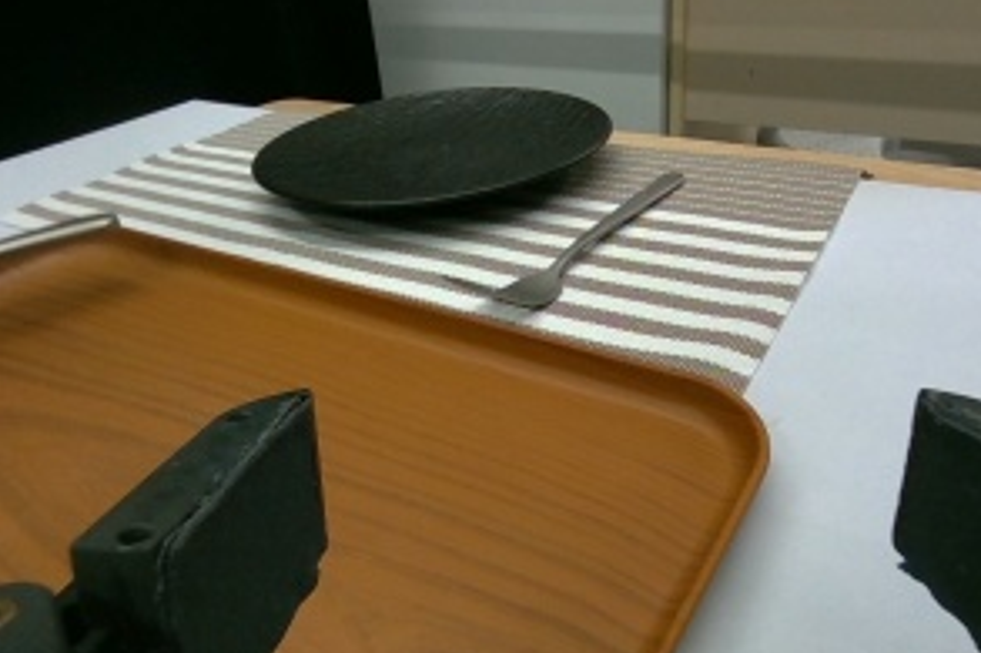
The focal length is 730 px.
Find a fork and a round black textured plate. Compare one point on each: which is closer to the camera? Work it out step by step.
Fork: pixel (537, 289), depth ~ 30.8 cm
Round black textured plate: pixel (430, 149), depth ~ 45.2 cm
Depths: 30.8 < 45.2
Closer to the camera: fork
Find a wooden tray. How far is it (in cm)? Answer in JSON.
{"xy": [544, 467], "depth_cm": 21.7}
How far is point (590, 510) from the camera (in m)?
0.20
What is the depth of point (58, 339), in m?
0.30
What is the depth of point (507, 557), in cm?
18.9
